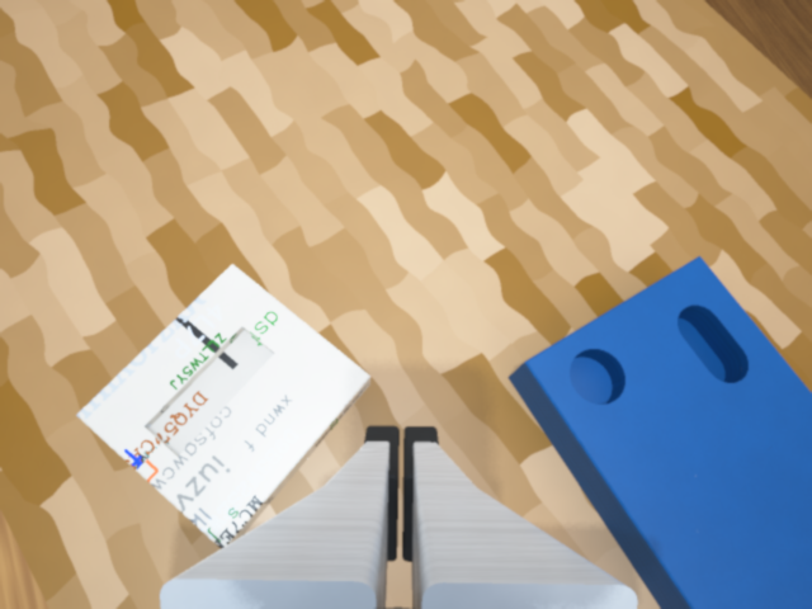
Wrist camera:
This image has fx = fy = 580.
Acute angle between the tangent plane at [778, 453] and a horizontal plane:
0°
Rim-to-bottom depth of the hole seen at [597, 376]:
1.0 cm
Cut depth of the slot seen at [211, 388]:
0.4 cm
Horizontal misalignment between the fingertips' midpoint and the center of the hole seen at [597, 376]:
6.5 cm
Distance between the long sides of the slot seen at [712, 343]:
1.4 cm
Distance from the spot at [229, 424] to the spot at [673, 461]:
12.6 cm
